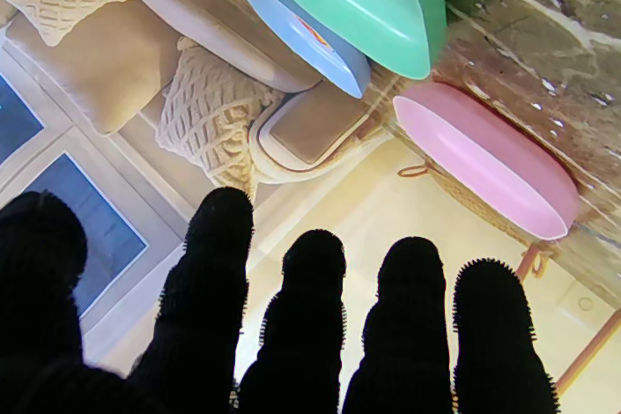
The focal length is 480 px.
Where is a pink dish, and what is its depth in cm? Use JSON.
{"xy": [484, 142], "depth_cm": 25.8}
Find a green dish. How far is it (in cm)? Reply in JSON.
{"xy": [374, 10], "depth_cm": 25.1}
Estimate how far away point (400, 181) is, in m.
0.652
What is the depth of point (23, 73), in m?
0.811
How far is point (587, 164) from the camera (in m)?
0.235
